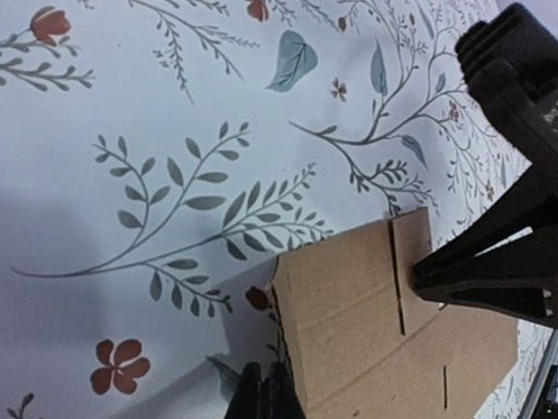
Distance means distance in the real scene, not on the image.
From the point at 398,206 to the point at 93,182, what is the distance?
135 millimetres

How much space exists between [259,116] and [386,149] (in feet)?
0.25

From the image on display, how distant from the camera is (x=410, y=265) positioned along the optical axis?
17.3 centimetres

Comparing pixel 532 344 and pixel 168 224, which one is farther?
pixel 532 344

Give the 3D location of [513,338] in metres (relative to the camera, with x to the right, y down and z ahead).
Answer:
(0.199, 0.112, 0.272)

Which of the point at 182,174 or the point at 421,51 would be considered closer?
the point at 182,174

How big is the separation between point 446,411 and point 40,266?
22.1 centimetres

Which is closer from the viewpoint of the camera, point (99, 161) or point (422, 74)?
point (99, 161)

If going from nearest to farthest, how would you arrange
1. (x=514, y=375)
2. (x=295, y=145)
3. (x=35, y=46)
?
1. (x=35, y=46)
2. (x=295, y=145)
3. (x=514, y=375)

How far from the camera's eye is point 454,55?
10.13 inches

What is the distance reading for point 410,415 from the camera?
6.61 inches

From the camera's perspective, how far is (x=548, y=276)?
110 mm

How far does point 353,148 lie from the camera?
0.16m

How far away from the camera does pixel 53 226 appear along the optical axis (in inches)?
3.23

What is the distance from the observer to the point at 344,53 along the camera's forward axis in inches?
6.41

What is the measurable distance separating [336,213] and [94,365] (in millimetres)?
100

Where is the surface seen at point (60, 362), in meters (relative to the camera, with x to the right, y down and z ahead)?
(-0.053, 0.039, 0.079)

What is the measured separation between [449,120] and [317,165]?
0.14 metres

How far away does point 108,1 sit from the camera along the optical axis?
0.307ft

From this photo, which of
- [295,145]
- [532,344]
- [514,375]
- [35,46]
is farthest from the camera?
[532,344]

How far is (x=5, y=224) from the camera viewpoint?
0.243ft

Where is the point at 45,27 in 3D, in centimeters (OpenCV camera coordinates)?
(-6.3, -4.8, 8.2)

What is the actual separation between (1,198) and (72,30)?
0.162 ft
